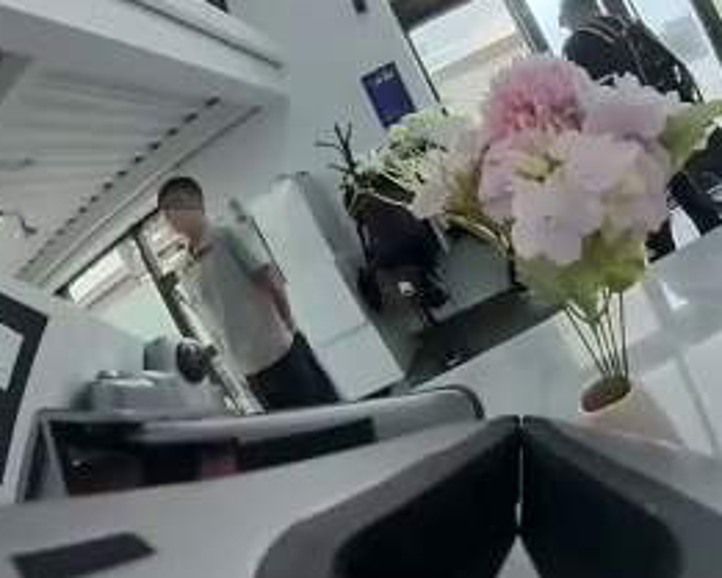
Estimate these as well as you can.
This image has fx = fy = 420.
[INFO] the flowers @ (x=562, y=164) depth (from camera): 14 cm.
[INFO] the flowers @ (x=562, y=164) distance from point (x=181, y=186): 198 cm.
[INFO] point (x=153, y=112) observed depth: 329 cm.
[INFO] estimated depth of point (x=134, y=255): 484 cm.
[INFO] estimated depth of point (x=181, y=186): 188 cm.
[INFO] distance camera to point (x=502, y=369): 64 cm.
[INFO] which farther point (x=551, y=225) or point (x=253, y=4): Point (x=253, y=4).
